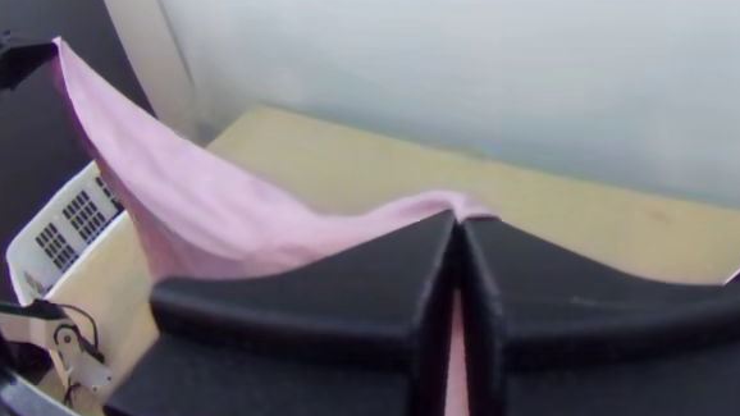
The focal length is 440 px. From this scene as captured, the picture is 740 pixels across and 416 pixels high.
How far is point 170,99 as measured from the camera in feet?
4.995

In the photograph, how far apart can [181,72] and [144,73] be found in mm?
403

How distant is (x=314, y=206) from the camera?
0.742m

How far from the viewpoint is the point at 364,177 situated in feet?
2.494

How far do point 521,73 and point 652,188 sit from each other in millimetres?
294

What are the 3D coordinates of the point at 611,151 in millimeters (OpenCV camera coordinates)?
(373, -76, 608)

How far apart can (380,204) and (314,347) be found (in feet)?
2.163

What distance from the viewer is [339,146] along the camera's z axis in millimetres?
844

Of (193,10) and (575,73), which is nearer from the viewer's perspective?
(575,73)

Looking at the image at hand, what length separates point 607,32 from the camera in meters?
0.479

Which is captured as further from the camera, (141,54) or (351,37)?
(141,54)

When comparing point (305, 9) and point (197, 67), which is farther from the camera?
point (197, 67)

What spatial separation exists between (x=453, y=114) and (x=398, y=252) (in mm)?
707

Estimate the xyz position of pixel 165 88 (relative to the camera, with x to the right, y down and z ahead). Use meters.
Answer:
(-0.787, -0.394, 1.494)

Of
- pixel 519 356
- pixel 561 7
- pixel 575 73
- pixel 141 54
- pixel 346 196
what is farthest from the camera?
pixel 141 54

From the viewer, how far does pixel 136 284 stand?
71.8 centimetres

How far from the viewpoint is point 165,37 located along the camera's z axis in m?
1.229

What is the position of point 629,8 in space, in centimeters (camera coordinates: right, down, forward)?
(32.1, -24.1, 43.7)

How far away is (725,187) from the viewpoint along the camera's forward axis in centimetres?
52.5

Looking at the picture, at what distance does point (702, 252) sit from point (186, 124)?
1.637 meters

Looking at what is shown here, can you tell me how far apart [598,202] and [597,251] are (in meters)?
0.090

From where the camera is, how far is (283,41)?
0.875 meters

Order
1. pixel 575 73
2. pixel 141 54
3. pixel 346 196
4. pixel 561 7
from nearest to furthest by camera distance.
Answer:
pixel 561 7
pixel 575 73
pixel 346 196
pixel 141 54
